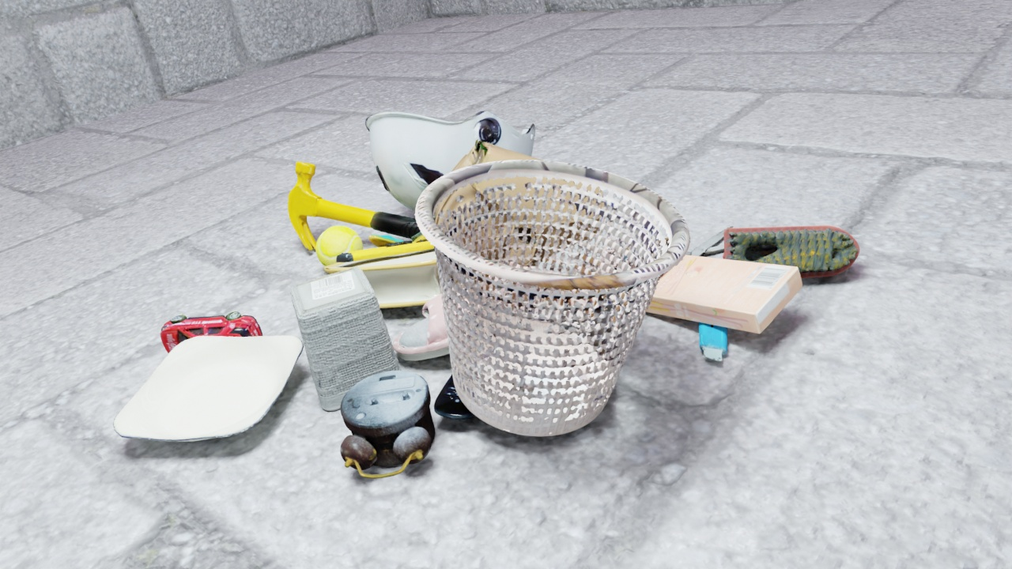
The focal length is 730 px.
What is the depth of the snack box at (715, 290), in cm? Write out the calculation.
Opposite edges: (655, 286), (790, 301)
Real size ≈ 14.4 cm
Apparent size = √((790 - 655)² + (301 - 286)²) = 136 px
Depth = focal length · real size / apparent size = 730 · 14.4 / 136 = 77.3 cm
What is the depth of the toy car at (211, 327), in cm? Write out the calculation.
Opposite edges: (160, 336), (255, 319)
Real size ≈ 11.5 cm
Apparent size = √((255 - 160)² + (336 - 319)²) = 97 px
Depth = focal length · real size / apparent size = 730 · 11.5 / 97 = 86.5 cm
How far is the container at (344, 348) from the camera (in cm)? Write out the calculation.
Opposite edges: (299, 284), (336, 410)
Real size ≈ 13.8 cm
Apparent size = √((336 - 299)² + (410 - 284)²) = 131 px
Depth = focal length · real size / apparent size = 730 · 13.8 / 131 = 76.9 cm
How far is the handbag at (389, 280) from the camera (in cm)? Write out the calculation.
Opposite edges: (325, 272), (435, 259)
Real size ≈ 14.6 cm
Apparent size = √((435 - 325)² + (272 - 259)²) = 111 px
Depth = focal length · real size / apparent size = 730 · 14.6 / 111 = 96.0 cm
